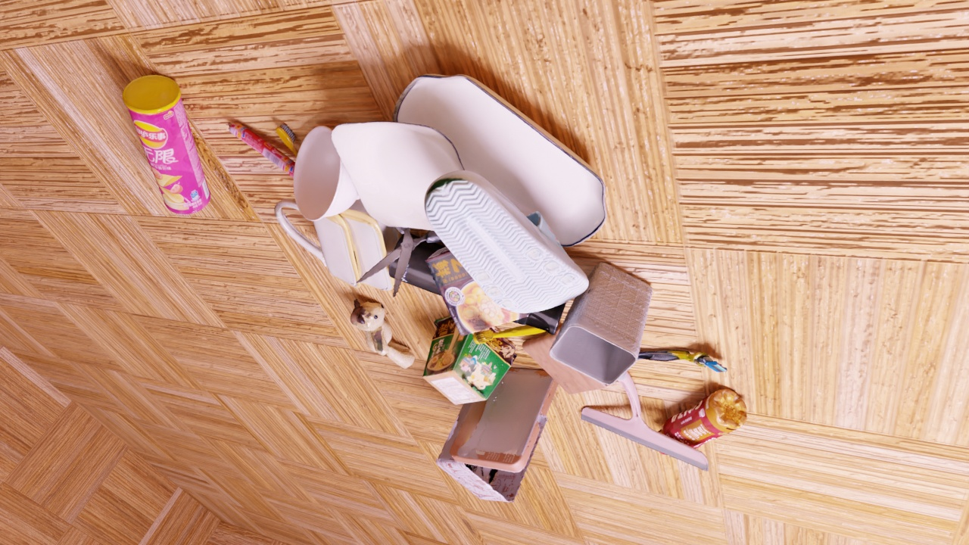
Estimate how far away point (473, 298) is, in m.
0.860
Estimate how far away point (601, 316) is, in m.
0.821
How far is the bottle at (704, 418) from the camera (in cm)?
102.2
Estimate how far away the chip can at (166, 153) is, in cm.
99.1
